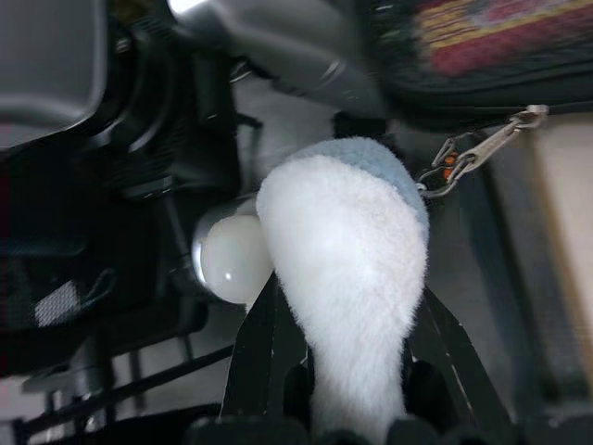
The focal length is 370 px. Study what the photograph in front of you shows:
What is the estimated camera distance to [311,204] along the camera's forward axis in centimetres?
7.0

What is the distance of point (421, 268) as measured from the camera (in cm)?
7.0

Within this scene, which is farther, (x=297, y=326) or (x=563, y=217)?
(x=563, y=217)

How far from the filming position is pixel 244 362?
62 millimetres

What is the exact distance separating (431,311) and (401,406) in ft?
0.06

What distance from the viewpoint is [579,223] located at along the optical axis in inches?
5.66

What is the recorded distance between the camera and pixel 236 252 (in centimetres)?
9.5

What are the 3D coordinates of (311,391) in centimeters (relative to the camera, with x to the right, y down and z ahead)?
(0.4, 2.9, 6.3)

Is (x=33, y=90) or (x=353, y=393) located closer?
(x=353, y=393)

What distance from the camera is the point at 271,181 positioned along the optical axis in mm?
82

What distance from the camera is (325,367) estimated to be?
0.06 metres

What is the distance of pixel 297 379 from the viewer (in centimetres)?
6.1

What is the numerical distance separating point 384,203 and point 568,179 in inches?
4.78

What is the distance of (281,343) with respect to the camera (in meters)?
0.06

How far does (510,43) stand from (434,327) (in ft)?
0.40

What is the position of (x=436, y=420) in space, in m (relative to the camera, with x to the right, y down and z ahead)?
(0.024, 0.033, 0.061)

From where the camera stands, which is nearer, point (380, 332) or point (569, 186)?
point (380, 332)

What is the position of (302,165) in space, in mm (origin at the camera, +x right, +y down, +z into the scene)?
(2, -12, 75)

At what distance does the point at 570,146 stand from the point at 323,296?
0.14 metres

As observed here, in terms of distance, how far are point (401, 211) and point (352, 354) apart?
2.8 centimetres
